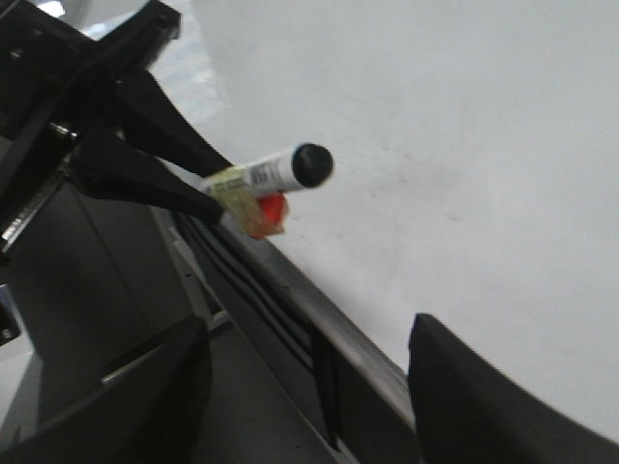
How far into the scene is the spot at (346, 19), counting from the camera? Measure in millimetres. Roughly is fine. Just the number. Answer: 341
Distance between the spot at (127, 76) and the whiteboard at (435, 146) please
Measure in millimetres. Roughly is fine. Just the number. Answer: 169
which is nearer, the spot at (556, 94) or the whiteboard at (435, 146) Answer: spot at (556, 94)
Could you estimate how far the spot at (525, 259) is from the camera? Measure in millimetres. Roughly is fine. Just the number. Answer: 234
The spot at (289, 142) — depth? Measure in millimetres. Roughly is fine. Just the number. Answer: 360
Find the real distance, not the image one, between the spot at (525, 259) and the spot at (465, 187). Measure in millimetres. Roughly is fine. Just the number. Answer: 51
